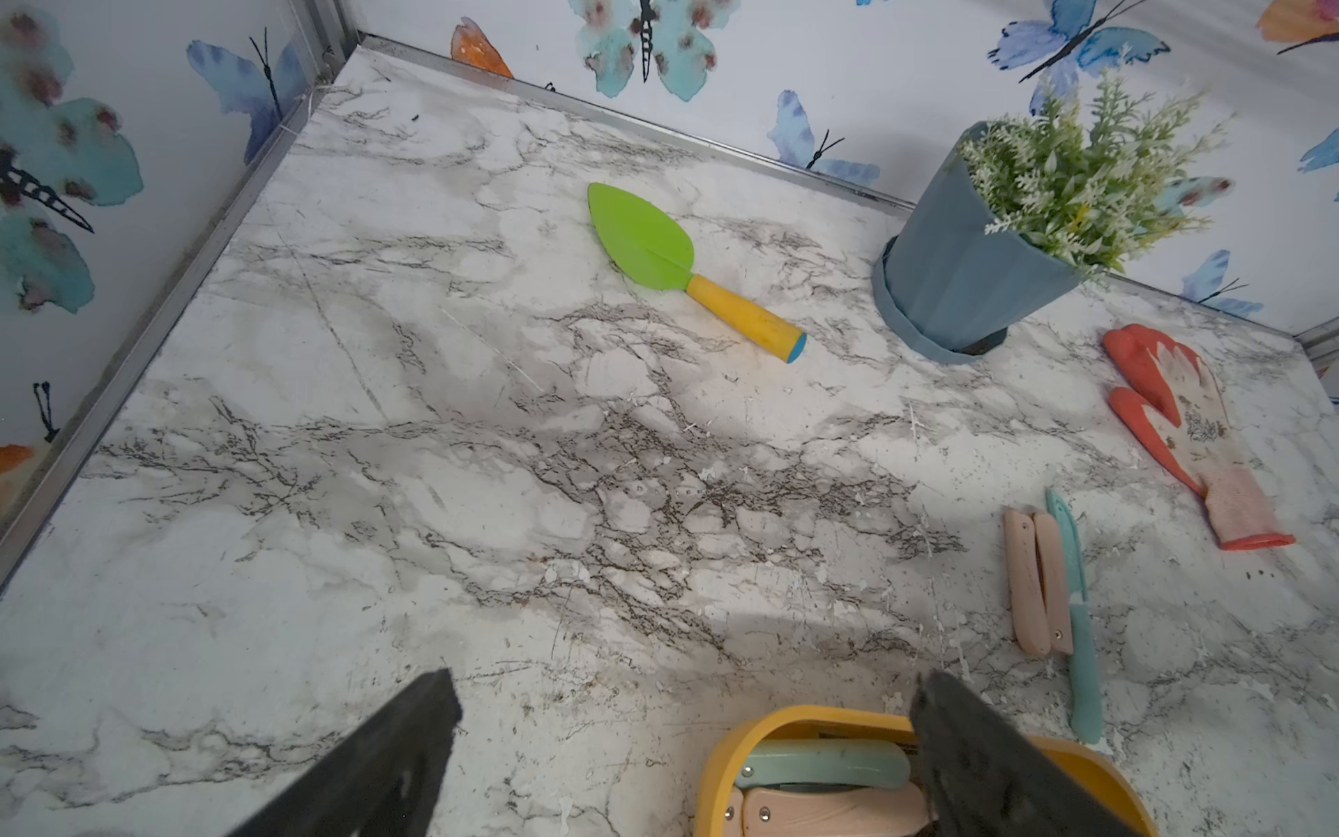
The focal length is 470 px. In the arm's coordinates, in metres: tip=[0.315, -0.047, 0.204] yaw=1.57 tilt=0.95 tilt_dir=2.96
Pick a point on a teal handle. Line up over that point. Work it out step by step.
Teal handle: at (1085, 678)
Going straight down, the gripper lands at: (592, 682)
Error right in the image ≈ 0.339 m
Error up in the image ≈ 0.001 m
Image right, in the arm's axes = (cos(yaw), sin(yaw)) = (cos(1.57), sin(1.57)) = (0.001, 1.000)
Image up, in the arm's axes = (-sin(yaw), cos(yaw)) = (-1.000, 0.001)
Move = error right × image right + error up × image up = 0.339 × (0.001, 1.000) + 0.001 × (-1.000, 0.001) = (-0.001, 0.339) m
Goal = tip + move = (0.315, -0.047) + (-0.001, 0.339) = (0.314, 0.292) m
Length of the move = √((-0.001)² + 0.339²) = 0.339 m
Lined up already (within 0.02 m)? 0.339 ≥ 0.02, so no
